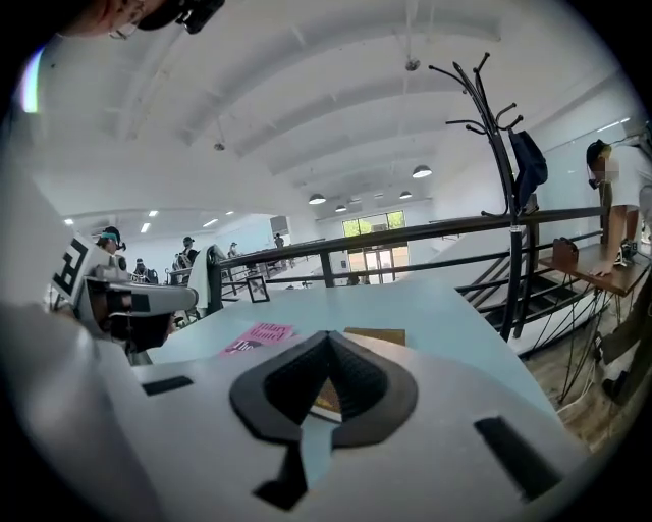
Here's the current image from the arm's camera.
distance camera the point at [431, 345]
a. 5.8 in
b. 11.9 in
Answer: b
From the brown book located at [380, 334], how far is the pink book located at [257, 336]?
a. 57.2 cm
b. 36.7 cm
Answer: b
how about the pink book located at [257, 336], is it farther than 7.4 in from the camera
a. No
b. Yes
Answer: b
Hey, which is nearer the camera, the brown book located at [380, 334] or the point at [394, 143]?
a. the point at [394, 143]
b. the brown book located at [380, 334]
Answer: b
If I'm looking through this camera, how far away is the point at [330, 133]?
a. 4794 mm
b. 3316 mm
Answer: b
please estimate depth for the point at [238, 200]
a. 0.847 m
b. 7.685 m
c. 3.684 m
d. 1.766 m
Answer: c
